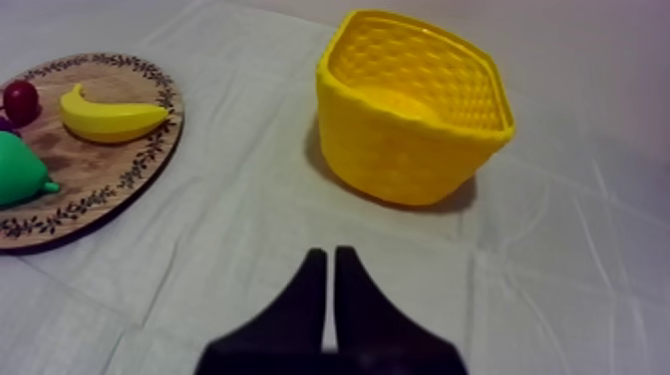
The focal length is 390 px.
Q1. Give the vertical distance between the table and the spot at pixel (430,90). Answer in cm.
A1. 2.7

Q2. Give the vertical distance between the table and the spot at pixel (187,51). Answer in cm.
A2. 0.0

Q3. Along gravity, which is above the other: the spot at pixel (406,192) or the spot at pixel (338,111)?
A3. spot at pixel (338,111)

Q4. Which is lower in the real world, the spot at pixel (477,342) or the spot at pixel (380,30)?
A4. spot at pixel (477,342)

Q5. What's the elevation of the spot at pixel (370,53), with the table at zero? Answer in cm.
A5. 5.2

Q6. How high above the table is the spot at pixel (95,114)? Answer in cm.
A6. 3.6

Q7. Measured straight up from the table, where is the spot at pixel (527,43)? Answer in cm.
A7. 8.6

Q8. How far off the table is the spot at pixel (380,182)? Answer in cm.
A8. 2.9

